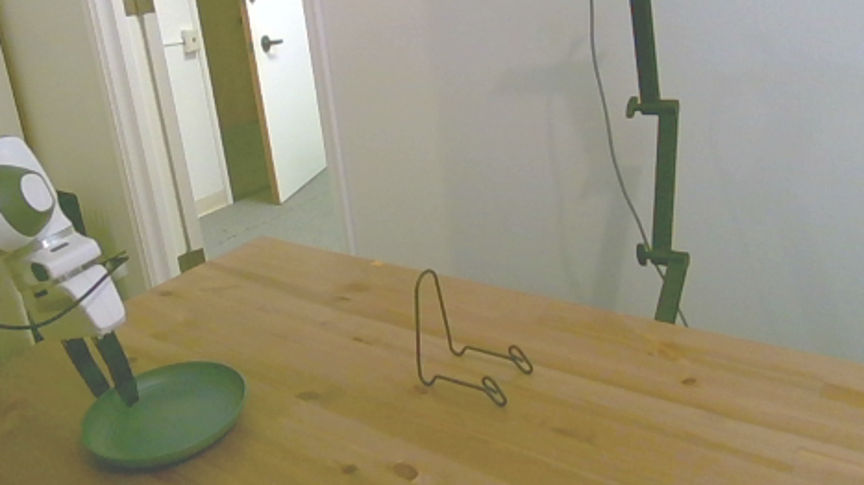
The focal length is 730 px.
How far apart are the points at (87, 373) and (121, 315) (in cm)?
15.3
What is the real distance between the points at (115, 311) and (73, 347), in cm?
14.5
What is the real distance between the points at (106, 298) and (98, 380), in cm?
17.5
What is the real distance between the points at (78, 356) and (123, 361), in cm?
9.7
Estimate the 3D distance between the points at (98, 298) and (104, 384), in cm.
18.3
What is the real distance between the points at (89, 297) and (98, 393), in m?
0.19
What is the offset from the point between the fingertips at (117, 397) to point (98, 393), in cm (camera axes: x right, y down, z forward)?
-3.2, 0.3, 2.4
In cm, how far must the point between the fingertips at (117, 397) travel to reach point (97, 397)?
4.1
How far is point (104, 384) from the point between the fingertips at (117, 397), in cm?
4.2
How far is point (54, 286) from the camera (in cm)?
82.7
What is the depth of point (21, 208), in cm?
76.4
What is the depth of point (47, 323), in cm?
92.2
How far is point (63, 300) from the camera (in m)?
0.86
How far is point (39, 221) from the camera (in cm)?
78.8
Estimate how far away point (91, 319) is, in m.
0.81
